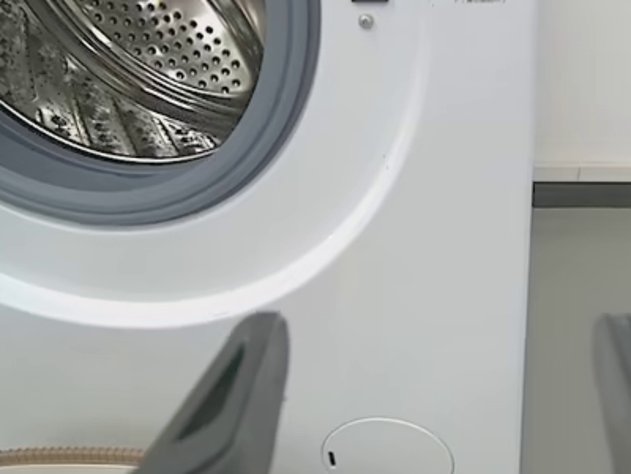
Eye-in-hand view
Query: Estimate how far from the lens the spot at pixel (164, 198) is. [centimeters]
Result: roughly 57.4 centimeters
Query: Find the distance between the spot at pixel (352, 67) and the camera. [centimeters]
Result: roughly 49.1 centimeters
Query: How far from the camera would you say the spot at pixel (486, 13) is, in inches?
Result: roughly 17.1 inches
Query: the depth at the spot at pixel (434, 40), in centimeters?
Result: roughly 45.0 centimeters
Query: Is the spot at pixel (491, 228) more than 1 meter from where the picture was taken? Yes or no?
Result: no
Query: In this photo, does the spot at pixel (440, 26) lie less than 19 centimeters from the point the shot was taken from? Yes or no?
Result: no
